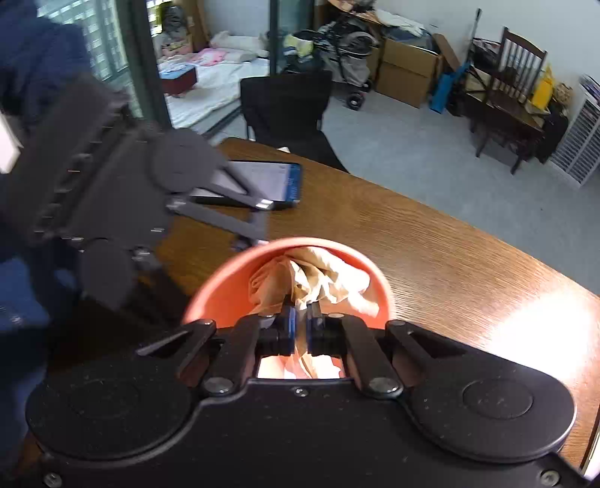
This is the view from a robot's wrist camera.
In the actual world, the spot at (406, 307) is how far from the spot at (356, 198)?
148mm
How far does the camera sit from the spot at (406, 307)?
266mm
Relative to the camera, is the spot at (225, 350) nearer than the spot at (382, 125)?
yep
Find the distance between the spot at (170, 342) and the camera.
75mm
